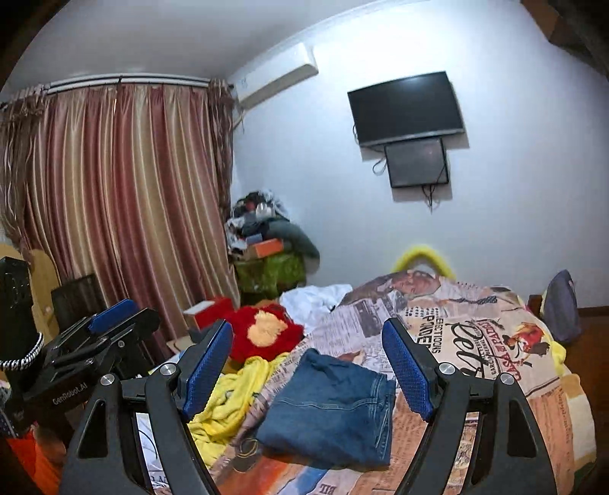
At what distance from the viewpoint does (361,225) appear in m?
1.73

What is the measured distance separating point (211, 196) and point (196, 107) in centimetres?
98.9

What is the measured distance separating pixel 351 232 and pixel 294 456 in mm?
1625

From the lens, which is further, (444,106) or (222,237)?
(222,237)

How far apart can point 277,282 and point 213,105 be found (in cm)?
187.6

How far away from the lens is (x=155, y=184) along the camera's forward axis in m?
1.51

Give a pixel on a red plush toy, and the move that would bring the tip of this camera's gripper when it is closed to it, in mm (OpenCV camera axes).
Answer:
(263, 335), offset (-151, 232, 632)

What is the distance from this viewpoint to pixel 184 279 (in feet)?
5.50

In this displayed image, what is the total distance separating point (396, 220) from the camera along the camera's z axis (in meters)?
1.56

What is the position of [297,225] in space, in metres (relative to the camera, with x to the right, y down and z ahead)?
(-0.075, -0.254, 1.905)

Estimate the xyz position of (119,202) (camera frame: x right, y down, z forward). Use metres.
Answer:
(-1.387, -0.402, 1.286)

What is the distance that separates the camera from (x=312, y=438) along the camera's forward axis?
0.980 ft

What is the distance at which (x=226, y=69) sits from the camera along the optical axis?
5.558 feet

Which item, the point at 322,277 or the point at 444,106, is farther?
the point at 322,277

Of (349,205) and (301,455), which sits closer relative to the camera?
(301,455)

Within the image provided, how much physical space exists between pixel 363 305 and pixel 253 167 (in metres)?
1.87

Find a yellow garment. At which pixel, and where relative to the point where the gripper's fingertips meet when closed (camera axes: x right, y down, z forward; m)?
[232, 399], offset (-0.182, 0.308, 0.341)

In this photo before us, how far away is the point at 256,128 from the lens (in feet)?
6.61

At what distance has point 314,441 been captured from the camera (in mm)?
294
